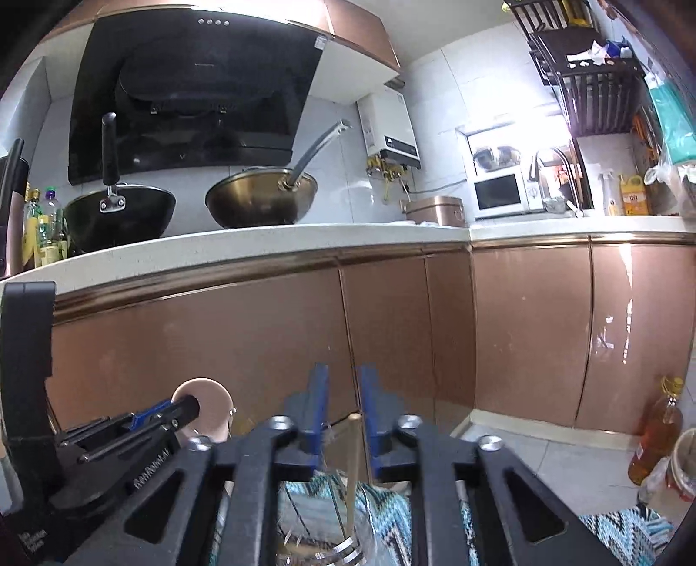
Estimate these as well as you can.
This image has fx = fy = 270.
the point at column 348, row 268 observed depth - 0.512 m
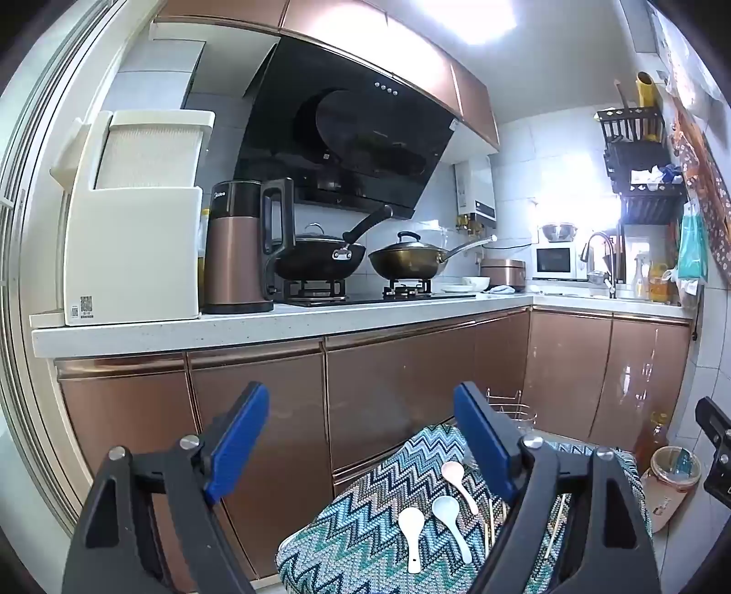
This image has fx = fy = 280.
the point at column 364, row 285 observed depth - 1.293 m
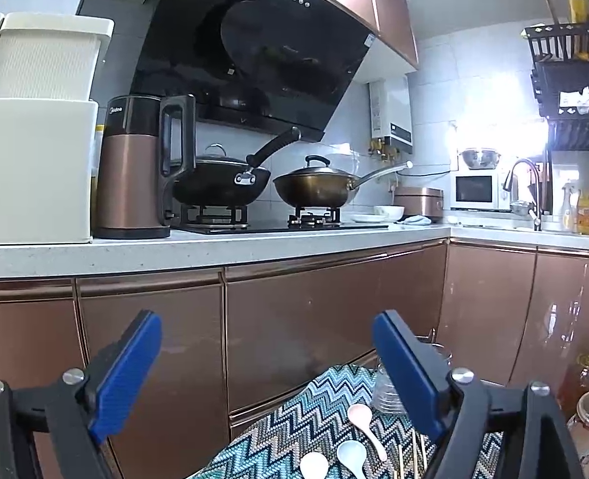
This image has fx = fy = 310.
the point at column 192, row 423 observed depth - 0.497 m
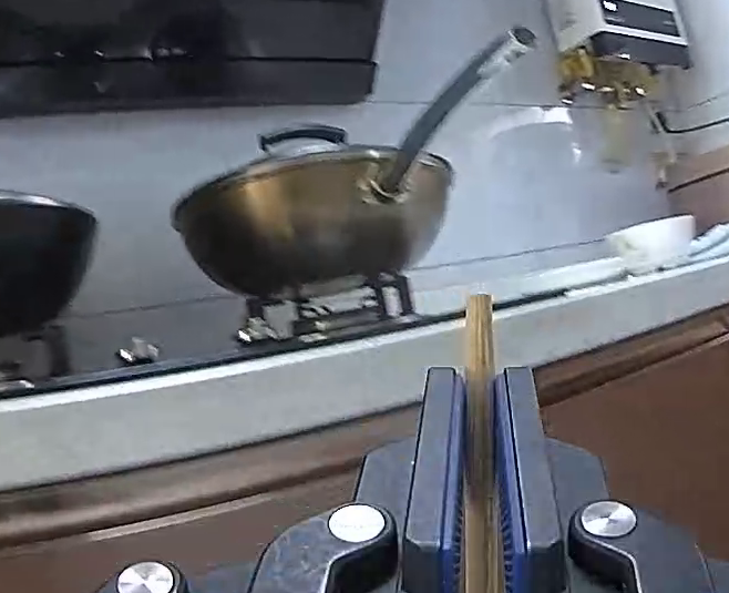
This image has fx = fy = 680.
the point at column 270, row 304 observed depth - 0.747 m
